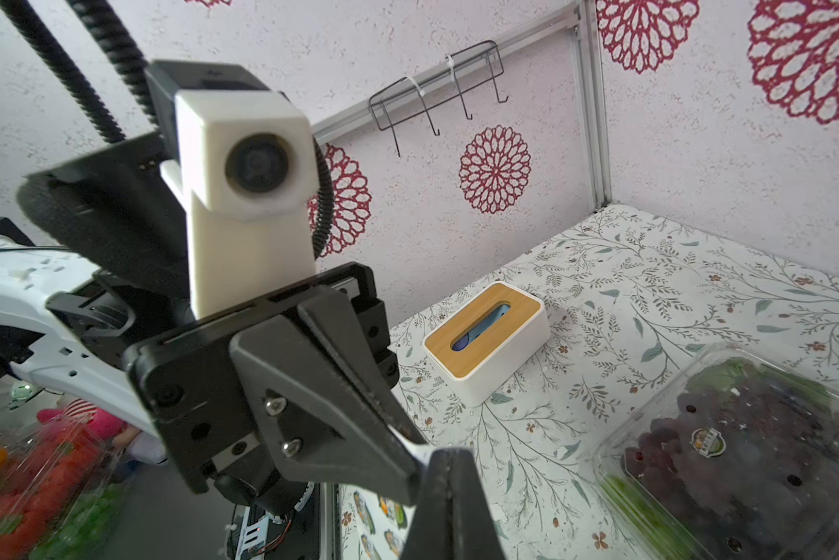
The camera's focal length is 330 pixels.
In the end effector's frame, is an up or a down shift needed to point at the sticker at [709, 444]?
Down.

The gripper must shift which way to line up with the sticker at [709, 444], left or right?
Right.

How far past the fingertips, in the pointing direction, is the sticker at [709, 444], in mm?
122 mm.

